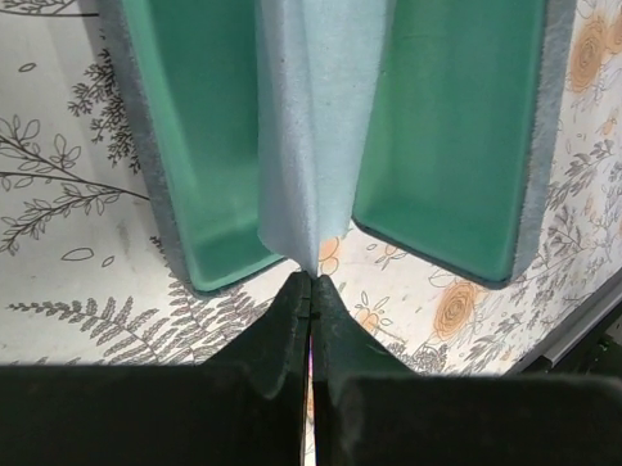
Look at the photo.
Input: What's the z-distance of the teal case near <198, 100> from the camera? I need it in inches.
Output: 6 in
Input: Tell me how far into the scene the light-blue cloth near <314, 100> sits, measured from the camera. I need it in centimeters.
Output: 13 cm
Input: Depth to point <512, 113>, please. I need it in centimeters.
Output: 12 cm
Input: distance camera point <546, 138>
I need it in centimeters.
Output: 12 cm
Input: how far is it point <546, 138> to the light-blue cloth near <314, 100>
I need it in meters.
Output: 0.06 m
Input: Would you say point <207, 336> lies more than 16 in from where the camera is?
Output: nope
